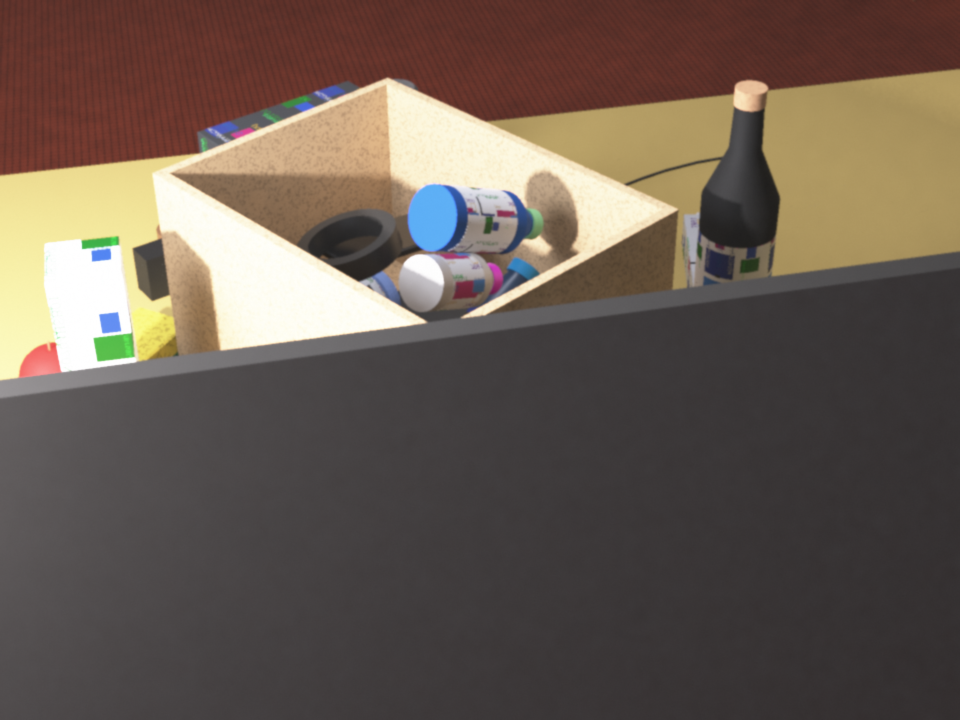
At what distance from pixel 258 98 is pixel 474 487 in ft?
10.294

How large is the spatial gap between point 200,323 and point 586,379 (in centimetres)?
62.0

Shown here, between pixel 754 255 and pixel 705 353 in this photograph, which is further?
pixel 754 255

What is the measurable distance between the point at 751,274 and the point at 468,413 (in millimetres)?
576

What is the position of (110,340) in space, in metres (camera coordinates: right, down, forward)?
(-0.334, -0.018, 1.427)

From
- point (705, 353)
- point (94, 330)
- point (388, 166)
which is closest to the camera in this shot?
point (705, 353)

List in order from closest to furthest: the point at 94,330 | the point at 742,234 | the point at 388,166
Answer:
the point at 94,330
the point at 742,234
the point at 388,166

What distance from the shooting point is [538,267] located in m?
1.609

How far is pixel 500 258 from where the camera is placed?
5.409 feet

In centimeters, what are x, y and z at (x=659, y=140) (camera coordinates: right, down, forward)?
(23.1, -28.3, 203.5)

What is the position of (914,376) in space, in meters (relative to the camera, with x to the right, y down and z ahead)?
(0.308, 0.012, 1.121)

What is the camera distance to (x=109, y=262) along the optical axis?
1.406 m

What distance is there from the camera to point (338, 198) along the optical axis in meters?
1.687

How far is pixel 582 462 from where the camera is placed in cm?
109.5

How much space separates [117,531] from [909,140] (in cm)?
133.0

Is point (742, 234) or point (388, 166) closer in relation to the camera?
point (742, 234)

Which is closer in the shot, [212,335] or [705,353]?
[705,353]

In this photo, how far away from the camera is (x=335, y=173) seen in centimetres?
166.8

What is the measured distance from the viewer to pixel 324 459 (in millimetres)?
1042

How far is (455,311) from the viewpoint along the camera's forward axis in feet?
5.388

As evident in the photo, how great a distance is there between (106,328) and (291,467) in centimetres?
44.5

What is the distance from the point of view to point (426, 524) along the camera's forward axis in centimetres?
109.4

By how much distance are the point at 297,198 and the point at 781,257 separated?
55.6cm
